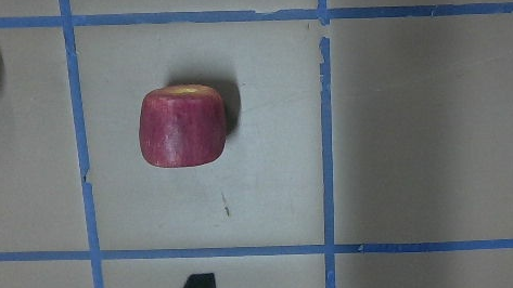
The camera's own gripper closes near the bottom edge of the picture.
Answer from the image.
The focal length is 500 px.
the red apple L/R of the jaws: left
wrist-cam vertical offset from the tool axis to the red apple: up 1.6 cm
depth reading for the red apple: 42.6 cm
